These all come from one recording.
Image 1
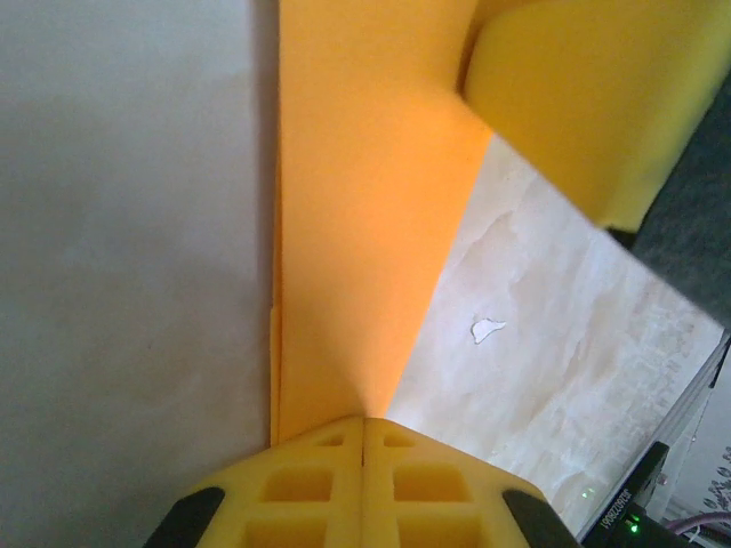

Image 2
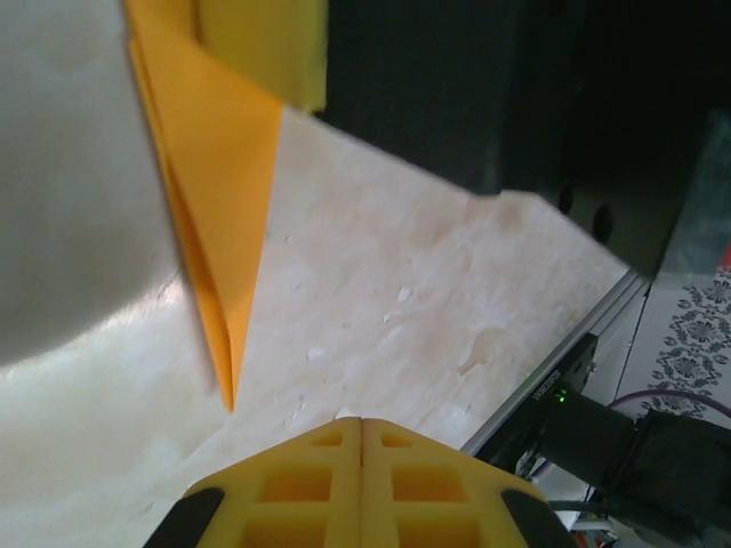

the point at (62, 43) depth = 80 mm
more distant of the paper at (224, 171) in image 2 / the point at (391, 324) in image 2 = the point at (391, 324) in image 2
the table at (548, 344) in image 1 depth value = 150 mm
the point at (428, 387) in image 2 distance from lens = 228 mm
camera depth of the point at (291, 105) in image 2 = 78 mm
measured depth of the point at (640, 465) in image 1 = 359 mm
